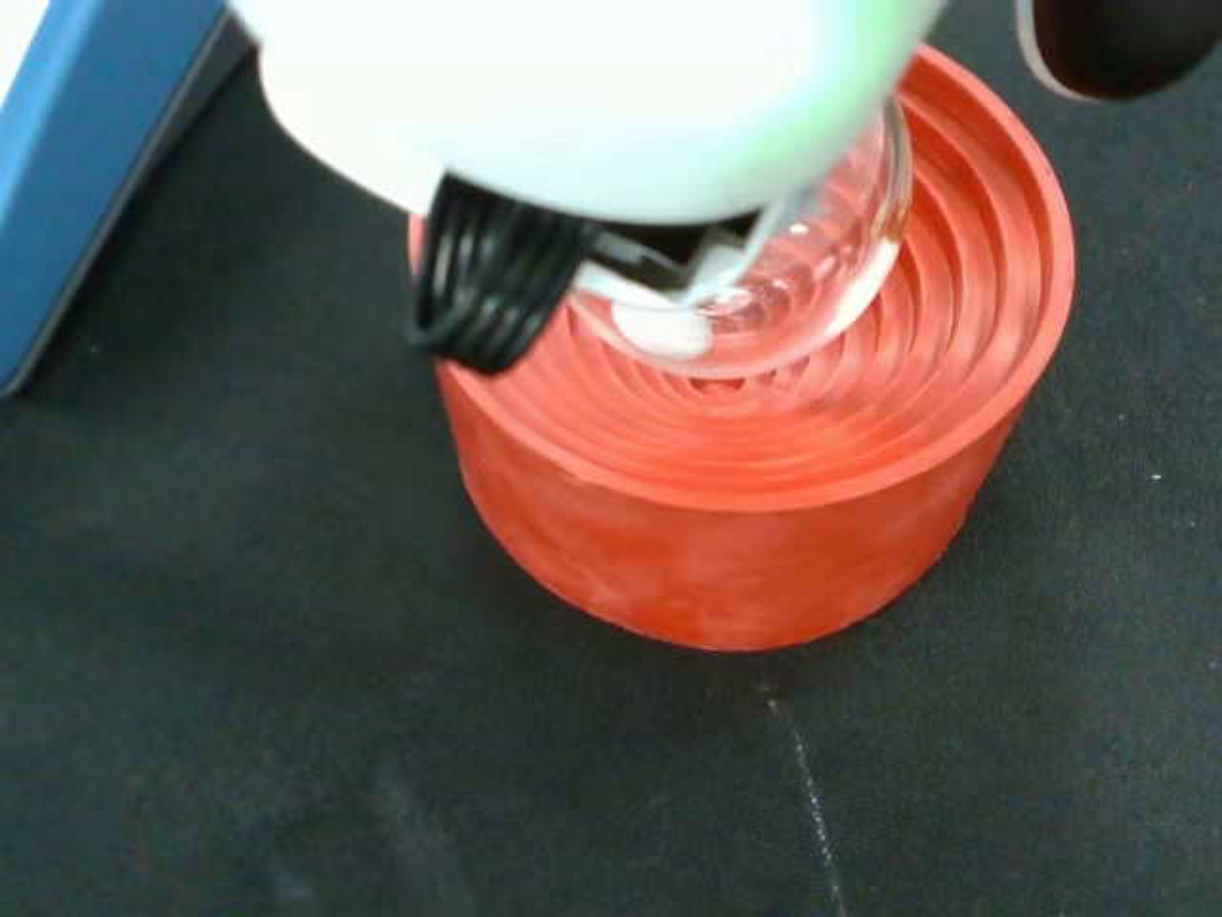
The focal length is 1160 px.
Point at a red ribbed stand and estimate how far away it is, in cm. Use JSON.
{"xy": [753, 514], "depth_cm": 14.2}
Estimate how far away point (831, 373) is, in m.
0.166
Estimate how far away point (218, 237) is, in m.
0.227
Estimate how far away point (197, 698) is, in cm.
18.2
